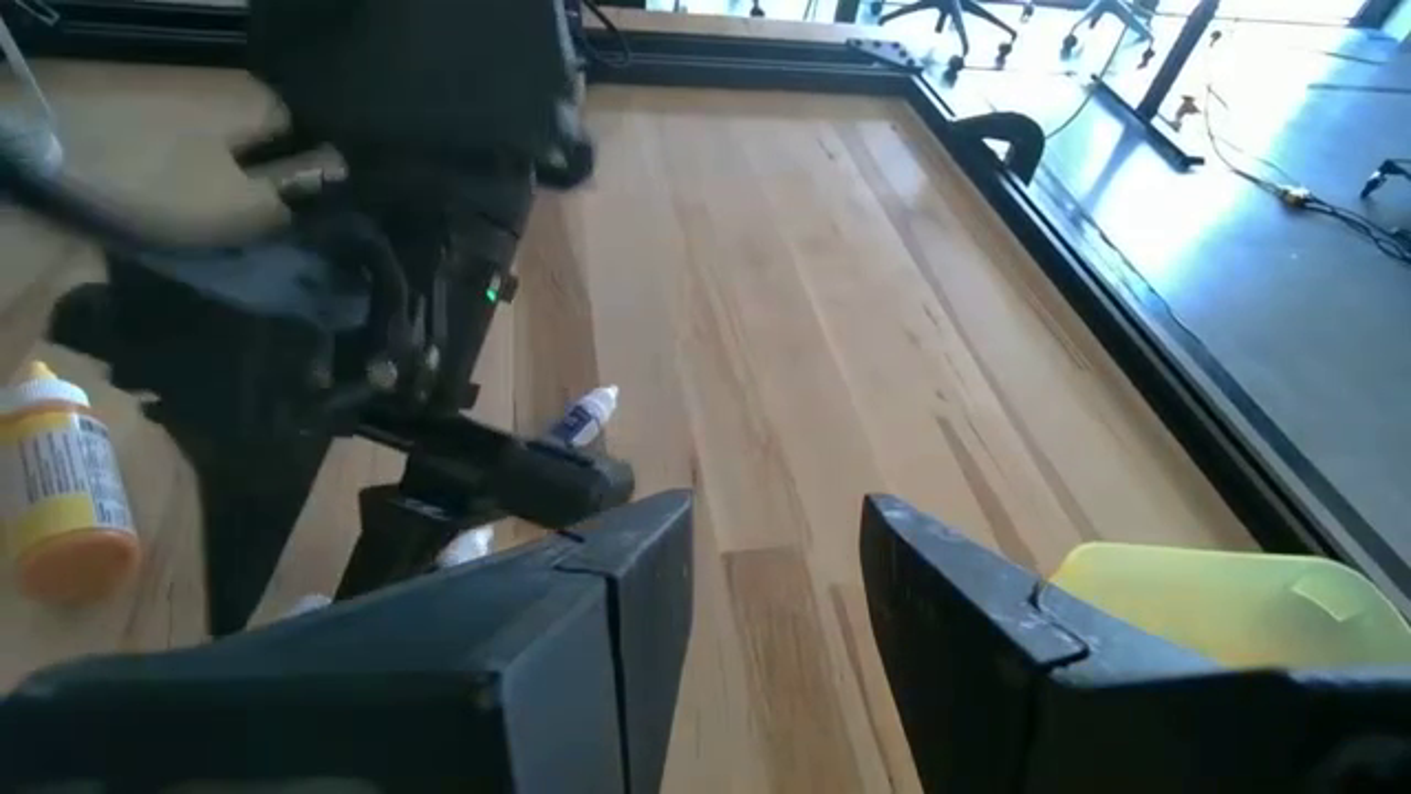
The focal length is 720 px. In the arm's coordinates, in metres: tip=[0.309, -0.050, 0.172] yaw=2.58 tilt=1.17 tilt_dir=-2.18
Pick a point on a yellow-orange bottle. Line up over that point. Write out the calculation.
Yellow-orange bottle: pixel (71, 537)
Where the gripper would land: below the picture
Error right in the picture ≈ -0.228 m
Error up in the picture ≈ 0.081 m
Picture right, in the arm's axes = (cos(yaw), sin(yaw)) = (cos(2.58), sin(2.58)) = (-0.846, 0.533)
Picture up, in the arm's axes = (-sin(yaw), cos(yaw)) = (-0.533, -0.846)
Move = error right · picture right + error up · picture up = -0.228 · (-0.846, 0.533) + 0.081 · (-0.533, -0.846) = (0.150, -0.190) m
Target = tip + move = (0.309, -0.050) + (0.150, -0.190) = (0.459, -0.240) m
Distance to move = √(0.150² + (-0.190)²) = 0.242 m
Already lined up (within 0.02 m)? 0.242 ≥ 0.02, so no
